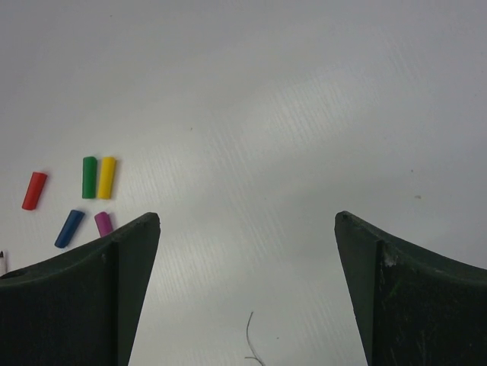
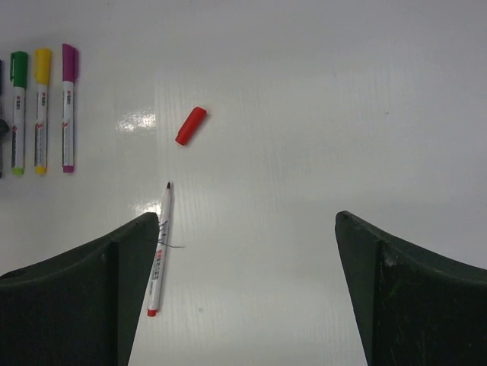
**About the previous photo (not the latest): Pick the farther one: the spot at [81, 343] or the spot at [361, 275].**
the spot at [361, 275]

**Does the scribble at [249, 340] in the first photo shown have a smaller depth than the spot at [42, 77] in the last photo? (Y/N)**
Y

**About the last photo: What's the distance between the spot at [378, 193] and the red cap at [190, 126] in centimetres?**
approx. 18.8 centimetres

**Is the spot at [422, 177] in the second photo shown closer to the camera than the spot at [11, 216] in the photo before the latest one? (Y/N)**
Y

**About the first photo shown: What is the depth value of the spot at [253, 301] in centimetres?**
approx. 24.9 centimetres

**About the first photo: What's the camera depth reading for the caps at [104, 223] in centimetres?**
approx. 28.4 centimetres

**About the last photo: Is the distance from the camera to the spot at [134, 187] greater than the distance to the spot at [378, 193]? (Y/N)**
Y

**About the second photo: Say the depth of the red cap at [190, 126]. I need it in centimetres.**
approx. 29.4 centimetres

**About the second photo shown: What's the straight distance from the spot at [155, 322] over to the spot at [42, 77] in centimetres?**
approx. 29.4 centimetres

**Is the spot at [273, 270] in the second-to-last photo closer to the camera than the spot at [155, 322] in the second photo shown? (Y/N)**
Y

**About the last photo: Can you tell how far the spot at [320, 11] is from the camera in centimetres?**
approx. 28.1 centimetres

